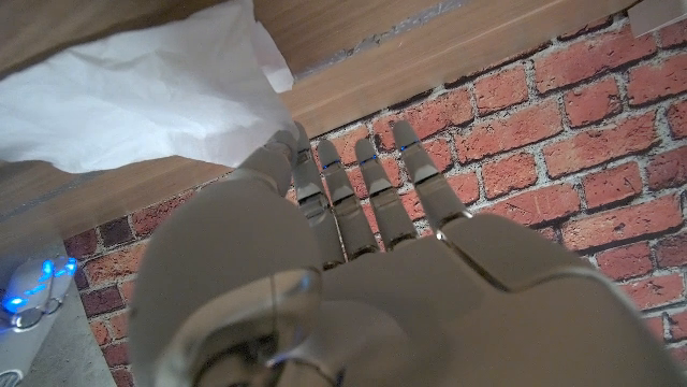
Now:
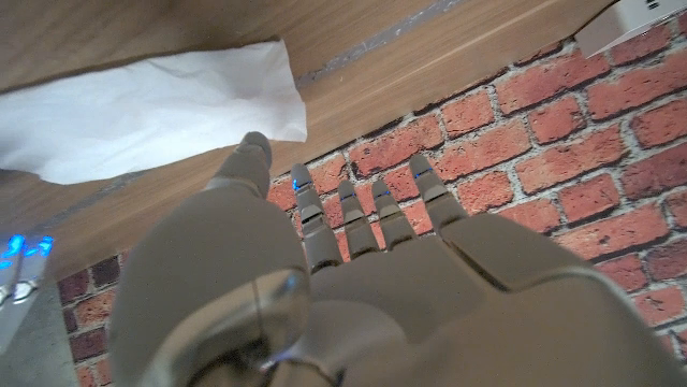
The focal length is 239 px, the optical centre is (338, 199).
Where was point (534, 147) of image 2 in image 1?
[565, 130]
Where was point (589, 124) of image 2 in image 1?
[625, 109]
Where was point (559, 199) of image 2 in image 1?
[583, 185]
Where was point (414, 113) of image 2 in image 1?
[445, 86]
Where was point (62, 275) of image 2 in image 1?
[70, 234]
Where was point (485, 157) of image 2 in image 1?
[514, 137]
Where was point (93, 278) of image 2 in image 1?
[102, 239]
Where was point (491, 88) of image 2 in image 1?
[529, 64]
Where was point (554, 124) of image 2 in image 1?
[589, 106]
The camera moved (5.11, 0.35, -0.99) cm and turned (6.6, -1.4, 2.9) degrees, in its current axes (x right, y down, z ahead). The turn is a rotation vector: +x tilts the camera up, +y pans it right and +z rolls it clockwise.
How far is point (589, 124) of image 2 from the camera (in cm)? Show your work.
Match in image 1: (625, 109)
Lens distortion: small, but non-square pixels can throw off triangulation
Depth by eye ≈ 41.8 cm
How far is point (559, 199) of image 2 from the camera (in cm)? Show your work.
Match in image 1: (583, 185)
Lens distortion: small
Corrected for the turn = (583, 185) rotated by (-6.6, 1.4, -2.9) degrees = (594, 200)
Shift in x = 594 − 559 = 35 px
Pixels from centre = 594 − 338 = 256 px
Depth = (focal length × move right − pixels from centre × move ahead) ÷ shift = (239 × 5.11 − 256 × (-0.99)) ÷ 35 = (1221.29 − (-253.44)) ÷ 35 = 1474.73 ÷ 35 = 42.1 cm
